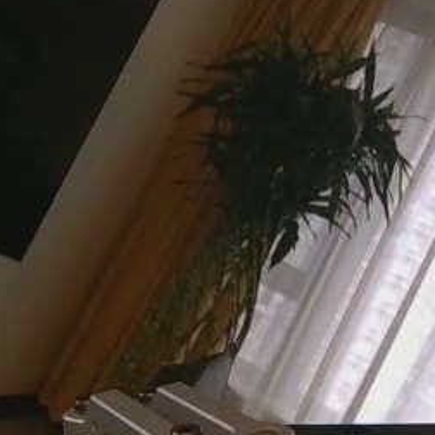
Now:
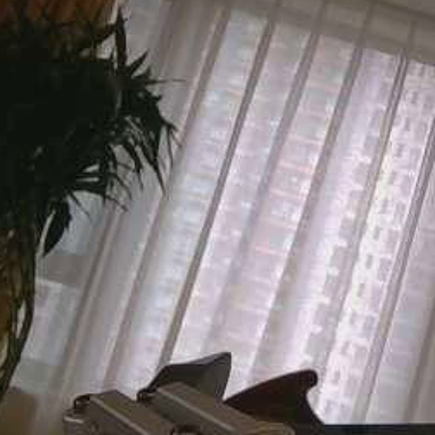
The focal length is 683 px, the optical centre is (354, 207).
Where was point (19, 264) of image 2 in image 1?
[246, 274]
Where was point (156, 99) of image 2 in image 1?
[394, 133]
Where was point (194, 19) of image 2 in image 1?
out of view
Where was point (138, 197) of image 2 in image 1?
[363, 226]
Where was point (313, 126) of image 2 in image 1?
out of view
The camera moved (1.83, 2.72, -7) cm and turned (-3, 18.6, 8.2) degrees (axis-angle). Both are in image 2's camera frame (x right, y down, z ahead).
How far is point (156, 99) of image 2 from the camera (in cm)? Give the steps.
Same point in image 1: (394, 133)
Lens distortion: small
Corrected for the turn = (394, 133) rotated by (3, -18.6, -8.2) degrees = (154, 104)
Disparity in y = 104 - 99 = 5 px, too small to triangulate
Depth by eye ≈ 208.0 cm
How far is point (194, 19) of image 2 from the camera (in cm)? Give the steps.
Same point in image 1: out of view, so can't triangulate
Depth by eye ≈ 278.5 cm
